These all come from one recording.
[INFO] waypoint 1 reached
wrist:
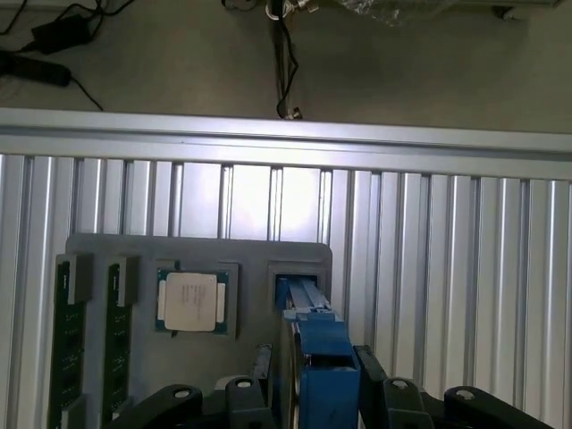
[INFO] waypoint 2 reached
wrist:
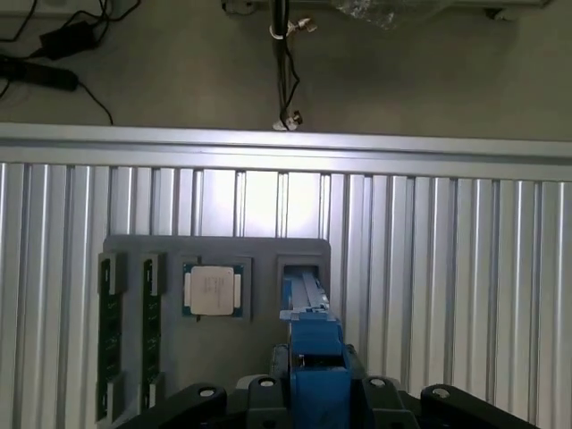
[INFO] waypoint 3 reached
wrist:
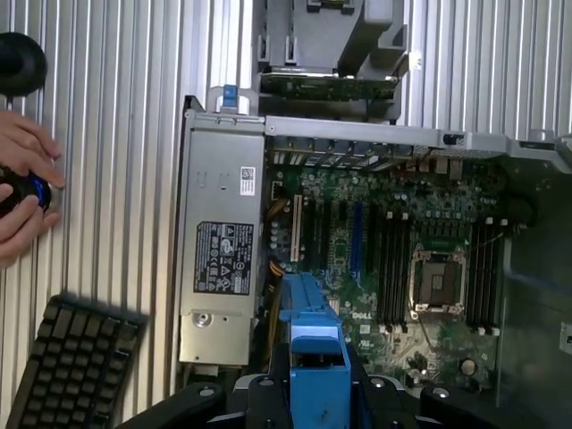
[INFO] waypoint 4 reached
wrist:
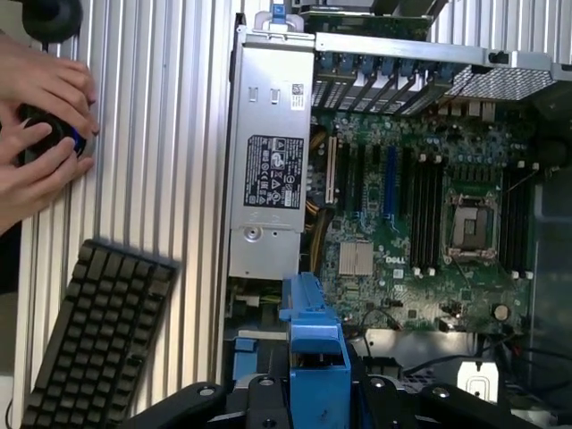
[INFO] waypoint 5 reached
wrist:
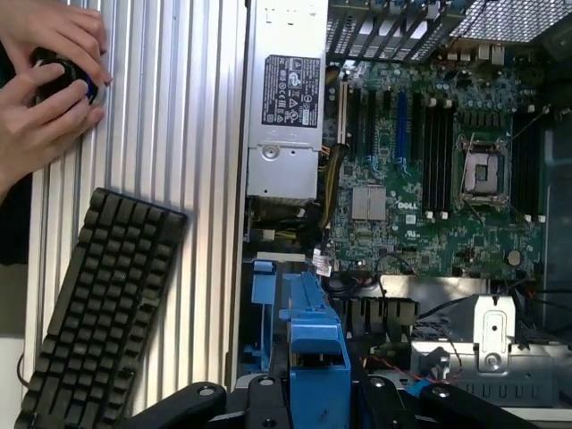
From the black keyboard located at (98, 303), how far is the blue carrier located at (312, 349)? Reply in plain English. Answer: Measured point to point, the black keyboard located at (98, 303) and the blue carrier located at (312, 349) are 16.1 inches apart.
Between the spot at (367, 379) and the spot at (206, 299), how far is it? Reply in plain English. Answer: The segment joining the spot at (206, 299) and the spot at (367, 379) has a length of 15.9 inches.
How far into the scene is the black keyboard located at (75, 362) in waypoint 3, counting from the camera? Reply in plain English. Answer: Looking through the camera, the black keyboard located at (75, 362) in waypoint 3 is about 17.4 inches away.
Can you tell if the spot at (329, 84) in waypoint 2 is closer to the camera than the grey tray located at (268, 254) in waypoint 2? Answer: No.
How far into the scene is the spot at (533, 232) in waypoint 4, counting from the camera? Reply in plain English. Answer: The spot at (533, 232) in waypoint 4 has a depth from the camera of 19.0 inches.
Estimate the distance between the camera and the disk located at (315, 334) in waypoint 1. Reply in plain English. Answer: The disk located at (315, 334) in waypoint 1 appears at a camera distance of 4.7 inches.
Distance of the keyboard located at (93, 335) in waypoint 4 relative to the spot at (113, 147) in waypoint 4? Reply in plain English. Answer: The 3D distance between the spot at (113, 147) in waypoint 4 and the keyboard located at (93, 335) in waypoint 4 comes to 9.7 inches.
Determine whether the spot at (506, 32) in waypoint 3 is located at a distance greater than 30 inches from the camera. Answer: No.
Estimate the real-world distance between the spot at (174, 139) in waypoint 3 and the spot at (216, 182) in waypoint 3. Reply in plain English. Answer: From the spot at (174, 139) in waypoint 3 to the spot at (216, 182) in waypoint 3 it is 7.8 inches.
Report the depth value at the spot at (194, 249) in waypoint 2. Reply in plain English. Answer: The distance from the camera to the spot at (194, 249) in waypoint 2 comes out to 12.5 inches.
